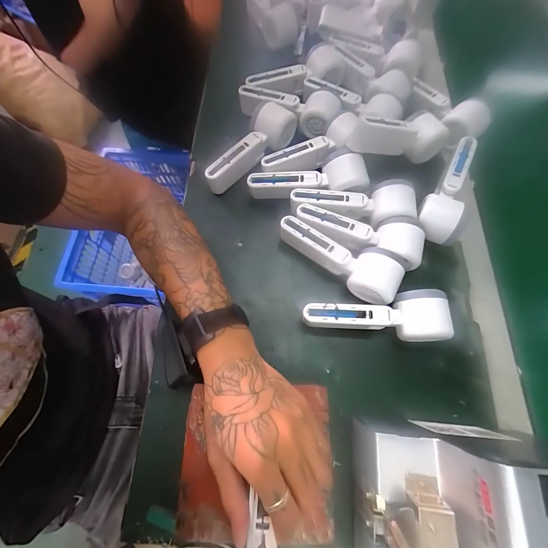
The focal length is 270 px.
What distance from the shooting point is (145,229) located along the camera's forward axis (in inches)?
11.94

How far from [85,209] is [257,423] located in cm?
26.3

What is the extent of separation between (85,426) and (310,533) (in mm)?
317

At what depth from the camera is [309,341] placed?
0.338 meters

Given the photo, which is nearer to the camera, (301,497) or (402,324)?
(301,497)

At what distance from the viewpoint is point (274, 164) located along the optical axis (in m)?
0.372

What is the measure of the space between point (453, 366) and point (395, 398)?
0.081 metres

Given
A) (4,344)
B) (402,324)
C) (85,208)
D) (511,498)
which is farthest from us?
(402,324)

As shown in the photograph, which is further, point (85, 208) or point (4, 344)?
point (85, 208)

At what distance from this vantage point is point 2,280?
0.236m

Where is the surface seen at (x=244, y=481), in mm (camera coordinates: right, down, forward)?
(-25, 173, 222)

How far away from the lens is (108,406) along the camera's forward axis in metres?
0.391

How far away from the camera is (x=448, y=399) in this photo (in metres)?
0.312

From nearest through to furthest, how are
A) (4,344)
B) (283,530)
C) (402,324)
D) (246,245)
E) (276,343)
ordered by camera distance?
1. (283,530)
2. (4,344)
3. (402,324)
4. (276,343)
5. (246,245)

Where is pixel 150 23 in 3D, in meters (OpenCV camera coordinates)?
(-0.201, -0.408, 0.432)

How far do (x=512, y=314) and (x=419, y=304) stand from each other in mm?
637

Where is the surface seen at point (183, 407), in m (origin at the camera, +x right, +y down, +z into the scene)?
(-0.106, 0.156, 0.311)

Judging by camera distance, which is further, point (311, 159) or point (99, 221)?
point (311, 159)

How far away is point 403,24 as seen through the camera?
0.428 m

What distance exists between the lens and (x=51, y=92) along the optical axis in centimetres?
102.9

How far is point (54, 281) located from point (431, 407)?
82.8 cm

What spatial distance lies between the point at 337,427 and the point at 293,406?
0.362 feet

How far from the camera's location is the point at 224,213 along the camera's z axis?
0.387m
